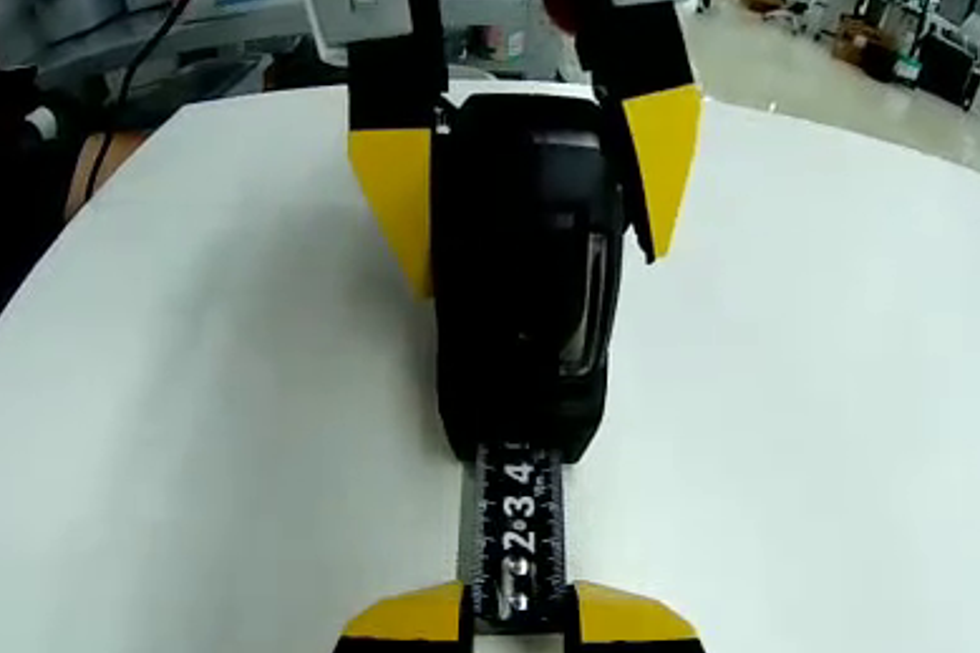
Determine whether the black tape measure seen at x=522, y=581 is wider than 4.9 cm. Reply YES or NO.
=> NO
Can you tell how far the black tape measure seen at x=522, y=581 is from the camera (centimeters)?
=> 11.8 cm
